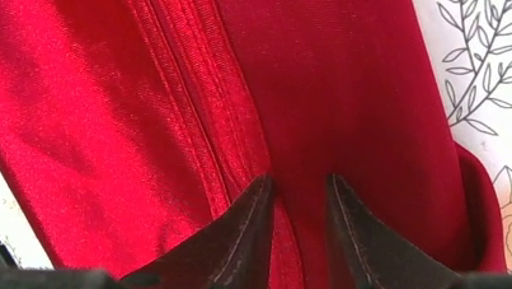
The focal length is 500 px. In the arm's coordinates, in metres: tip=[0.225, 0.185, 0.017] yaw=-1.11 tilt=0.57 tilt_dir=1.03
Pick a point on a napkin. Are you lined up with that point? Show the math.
Napkin: pixel (151, 3)
Spot straight below the gripper: (301, 183)
Offset right in the picture ≈ -0.046 m
Offset up in the picture ≈ 0.051 m
Picture right, in the arm's axes = (cos(yaw), sin(yaw)) = (cos(-1.11), sin(-1.11)) = (0.445, -0.896)
Picture up, in the arm's axes = (-sin(yaw), cos(yaw)) = (0.896, 0.445)
Move = offset right · picture right + offset up · picture up = -0.046 · (0.445, -0.896) + 0.051 · (0.896, 0.445) = (0.025, 0.064) m
Goal = tip + move = (0.225, 0.185) + (0.025, 0.064) = (0.250, 0.249) m
Length of the move = √(0.025² + 0.064²) = 0.069 m
Lined up (within 0.02 m)? 0.069 ≥ 0.02, so no
